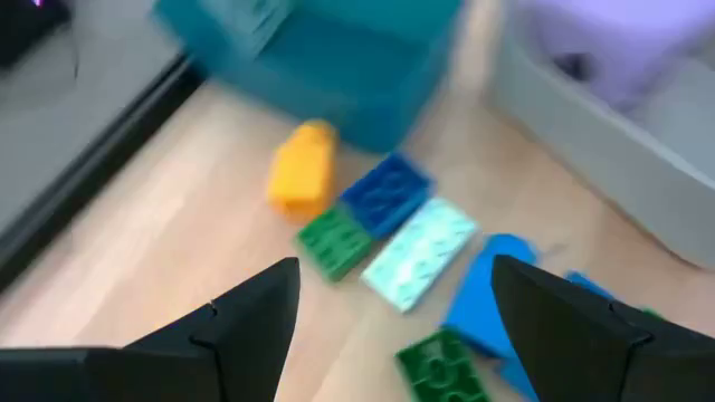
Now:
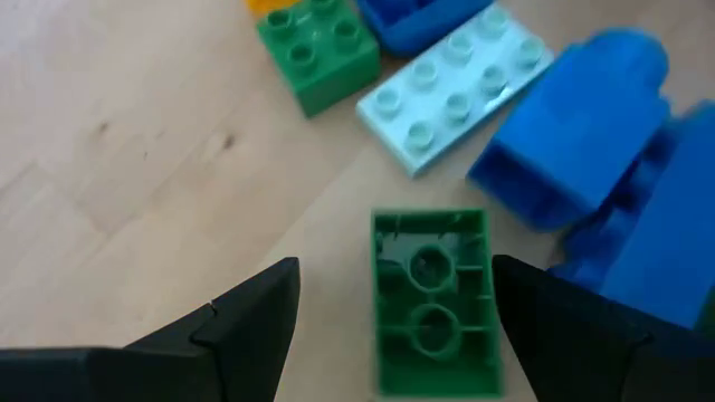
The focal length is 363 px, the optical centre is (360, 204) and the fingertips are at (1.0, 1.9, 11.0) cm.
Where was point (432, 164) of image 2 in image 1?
[414, 303]
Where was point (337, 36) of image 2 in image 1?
[343, 240]
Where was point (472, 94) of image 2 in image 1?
[429, 257]
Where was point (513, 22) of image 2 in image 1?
[446, 208]
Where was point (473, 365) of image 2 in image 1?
out of view
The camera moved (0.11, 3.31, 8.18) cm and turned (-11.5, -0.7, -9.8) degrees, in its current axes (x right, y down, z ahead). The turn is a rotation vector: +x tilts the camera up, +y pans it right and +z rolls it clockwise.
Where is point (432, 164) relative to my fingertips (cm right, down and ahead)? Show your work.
Same point in image 1: (414, 303)
Lens distortion: small
With the camera's turn undone = (414, 303) rotated by (11.5, 0.7, 9.8) degrees = (406, 236)
Parallax in y = 236 − 164 = 72 px
Pixels from centre = 236 − 204 = 32 px
Depth = (focal length × move down − pixels from centre × move ahead) ÷ parallax = (363 × 3.31 − 32 × 8.18) ÷ 72 = (1201.53 − 261.76) ÷ 72 = 939.77 ÷ 72 = 13.1 cm
Right of the camera = (x − centre x) × depth ÷ focal length = (432 − 360) × 13.1 ÷ 363 = 2.6 cm
Down from the camera = (y − centre y) × depth ÷ focal length = (164 − 204) × 13.1 ÷ 363 = -1.4 cm
Offset = (right, down, depth) − fingertips = (2.6, -1.4, 13.1) − (1.0, 1.9, 11.0) = (1.6, -3.3, 2.1) cm
If I closed now, would that point be between the fingertips? no
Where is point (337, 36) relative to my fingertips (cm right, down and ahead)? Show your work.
Same point in image 1: (343, 240)
Lens distortion: small
With the camera's turn undone = (343, 240) rotated by (11.5, 0.7, 9.8) degrees = (348, 164)
Parallax in y = 164 − 36 = 128 px
Pixels from centre = 164 − 204 = -40 px
Depth = (focal length × move down − pixels from centre × move ahead) ÷ parallax = (363 × 3.31 − (-40) × 8.18) ÷ 128 = (1201.53 − (-327.2)) ÷ 128 = 1528.73 ÷ 128 = 11.9 cm
Right of the camera = (x − centre x) × depth ÷ focal length = (337 − 360) × 11.9 ÷ 363 = -0.8 cm
Down from the camera = (y − centre y) × depth ÷ focal length = (36 − 204) × 11.9 ÷ 363 = -5.5 cm
Offset = (right, down, depth) − fingertips = (-0.8, -5.5, 11.9) − (1.0, 1.9, 11.0) = (-1.8, -7.4, 0.9) cm
If I closed now, would that point be between the fingertips? no
